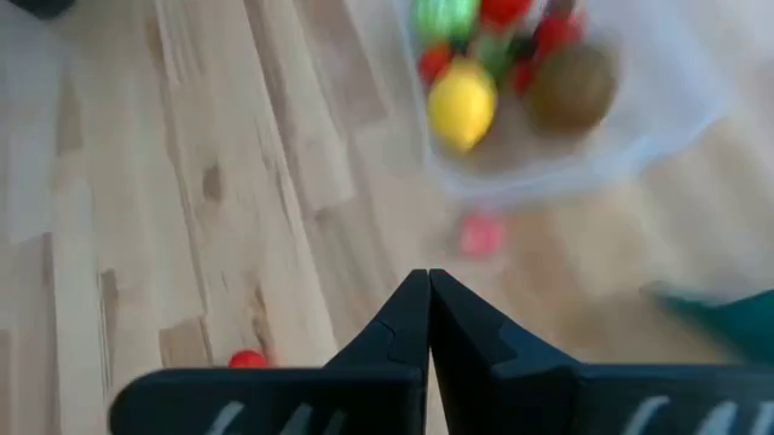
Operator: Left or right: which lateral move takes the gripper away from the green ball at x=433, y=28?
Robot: Left.
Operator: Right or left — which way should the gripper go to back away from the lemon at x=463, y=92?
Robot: Left.
